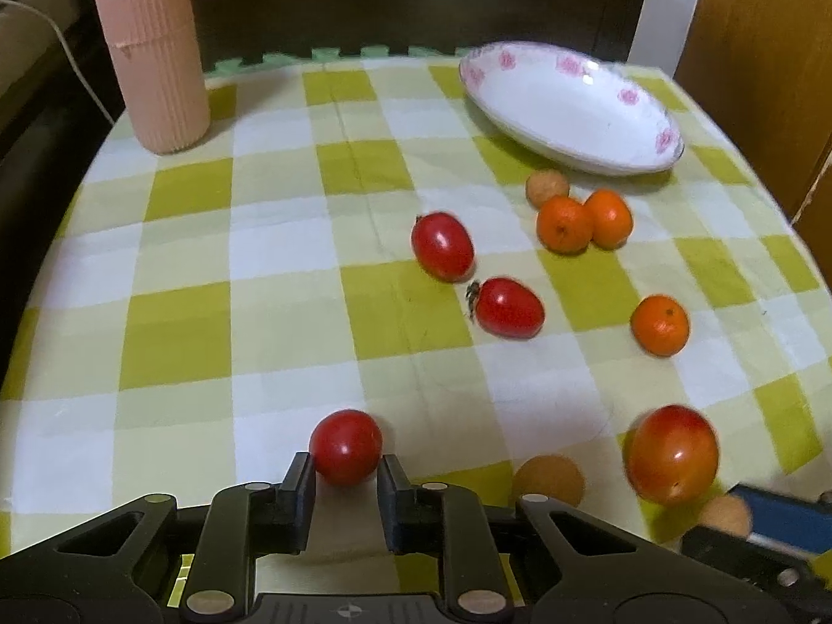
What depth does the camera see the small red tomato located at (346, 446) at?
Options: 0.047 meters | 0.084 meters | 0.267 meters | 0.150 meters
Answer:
0.150 meters
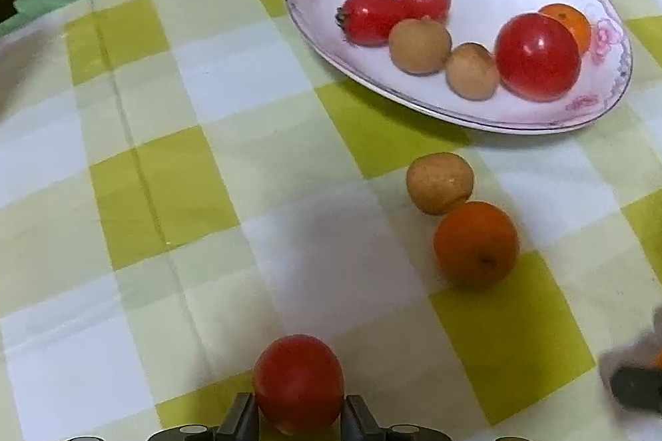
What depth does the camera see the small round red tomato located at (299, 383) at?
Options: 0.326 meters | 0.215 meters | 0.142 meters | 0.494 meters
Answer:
0.142 meters
